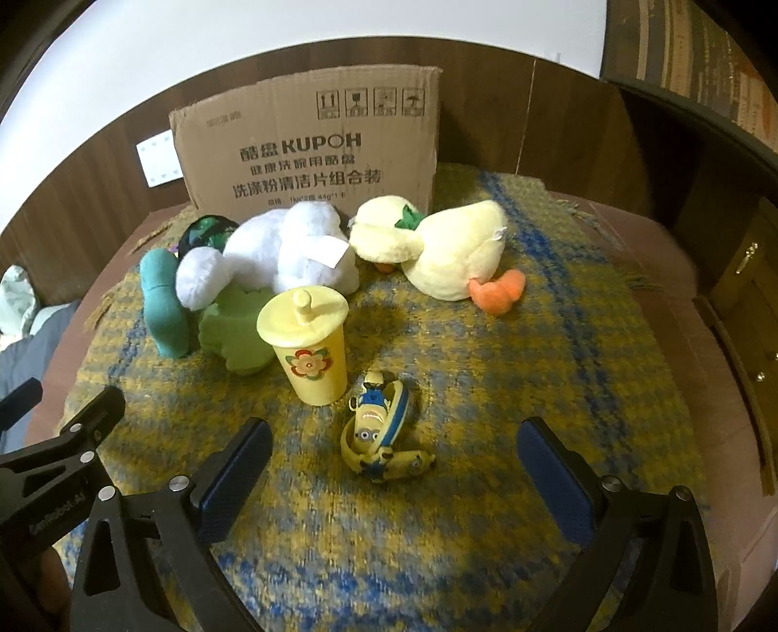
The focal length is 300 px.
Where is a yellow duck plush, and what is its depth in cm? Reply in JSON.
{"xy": [450, 253], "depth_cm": 16.9}
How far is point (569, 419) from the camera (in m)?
0.152
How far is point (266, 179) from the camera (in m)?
0.221
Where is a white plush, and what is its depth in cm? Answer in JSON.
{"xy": [268, 251], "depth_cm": 17.0}
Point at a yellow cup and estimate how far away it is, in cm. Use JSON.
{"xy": [301, 321], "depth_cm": 12.4}
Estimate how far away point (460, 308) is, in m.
0.206
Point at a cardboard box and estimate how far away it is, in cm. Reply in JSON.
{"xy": [352, 134], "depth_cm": 19.8}
